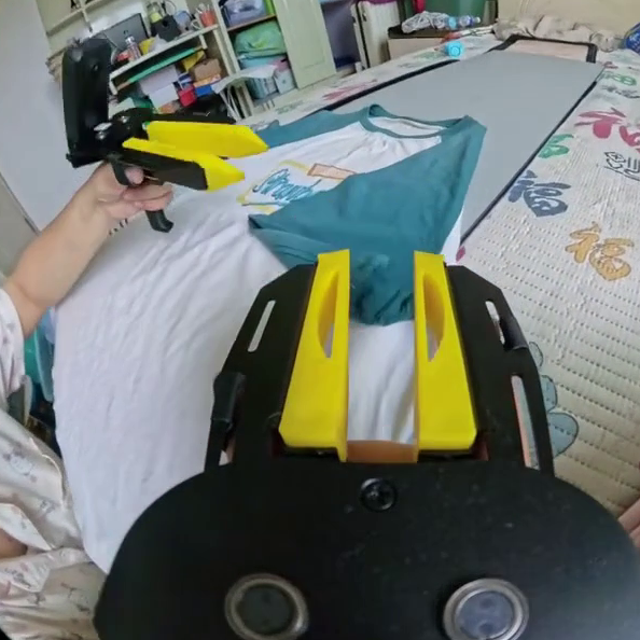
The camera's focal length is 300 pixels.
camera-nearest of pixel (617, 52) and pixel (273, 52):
pixel (617, 52)
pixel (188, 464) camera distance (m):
0.282
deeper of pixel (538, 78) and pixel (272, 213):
pixel (538, 78)
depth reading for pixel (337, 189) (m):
0.445
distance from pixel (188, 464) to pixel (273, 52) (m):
3.546
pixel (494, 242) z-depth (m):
0.314
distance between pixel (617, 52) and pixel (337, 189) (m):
1.986
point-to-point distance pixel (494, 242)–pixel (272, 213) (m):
0.330
